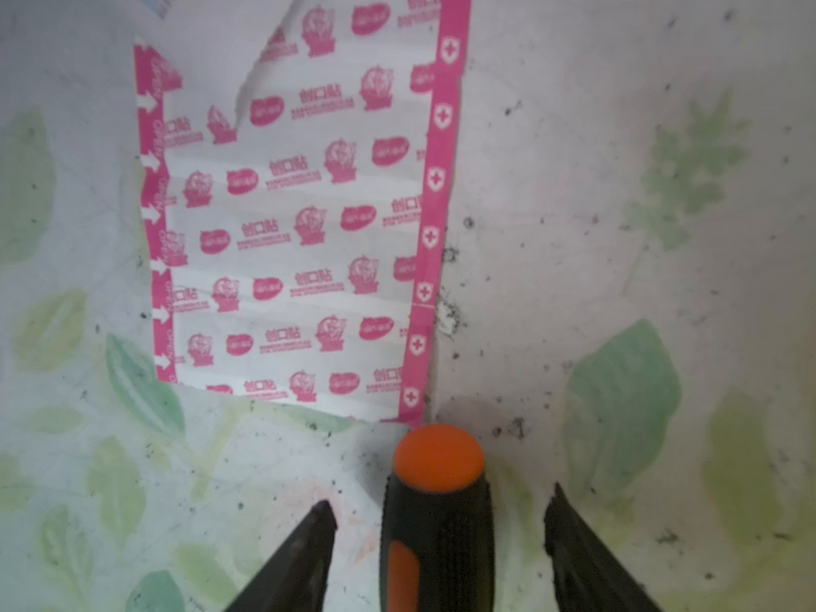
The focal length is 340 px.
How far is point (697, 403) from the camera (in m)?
0.093
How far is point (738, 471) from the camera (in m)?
0.096
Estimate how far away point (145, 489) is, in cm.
11.9
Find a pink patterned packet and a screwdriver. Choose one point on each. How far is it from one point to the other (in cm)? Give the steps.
Pink patterned packet: pixel (295, 205), depth ≈ 9.4 cm
Screwdriver: pixel (438, 528), depth ≈ 7.7 cm
Gap across the image ≈ 8.3 cm
Depth gap = 9.4 − 7.7 = 1.7 cm
Distance = √(gap across the image² + depth gap²) = √(8.3² + 1.7²) = 8.5 cm
